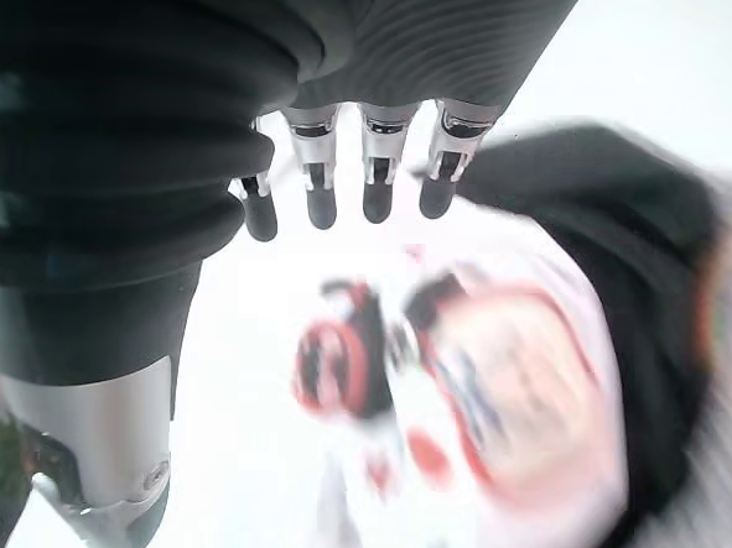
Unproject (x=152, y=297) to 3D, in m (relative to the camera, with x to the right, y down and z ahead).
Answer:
(-0.035, 0.004, 0.062)

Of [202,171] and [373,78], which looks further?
[373,78]

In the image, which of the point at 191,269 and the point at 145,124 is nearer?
the point at 145,124

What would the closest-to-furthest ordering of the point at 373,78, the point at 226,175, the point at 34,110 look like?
the point at 34,110 → the point at 226,175 → the point at 373,78

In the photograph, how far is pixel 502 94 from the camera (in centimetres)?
10.7

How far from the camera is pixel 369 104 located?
4.49 inches

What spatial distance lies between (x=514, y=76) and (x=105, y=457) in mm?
121

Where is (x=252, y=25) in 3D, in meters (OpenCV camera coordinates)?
(-0.017, -0.037, 0.059)

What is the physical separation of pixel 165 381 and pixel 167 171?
4.1 centimetres

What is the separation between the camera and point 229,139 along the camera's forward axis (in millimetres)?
62

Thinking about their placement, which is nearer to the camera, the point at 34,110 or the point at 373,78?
the point at 34,110

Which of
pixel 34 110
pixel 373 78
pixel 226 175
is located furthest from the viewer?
pixel 373 78

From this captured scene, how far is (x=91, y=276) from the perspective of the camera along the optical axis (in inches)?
2.03

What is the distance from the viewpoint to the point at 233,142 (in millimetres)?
63

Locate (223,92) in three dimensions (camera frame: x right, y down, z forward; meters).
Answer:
(-0.021, -0.027, 0.058)

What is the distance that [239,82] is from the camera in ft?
0.198

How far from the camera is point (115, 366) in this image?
6.1 cm

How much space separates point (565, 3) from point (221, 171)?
74 millimetres

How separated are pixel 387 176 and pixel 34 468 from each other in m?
0.143

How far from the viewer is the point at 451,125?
0.407 feet

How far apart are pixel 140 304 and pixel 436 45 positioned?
7.8cm

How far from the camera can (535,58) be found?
99mm
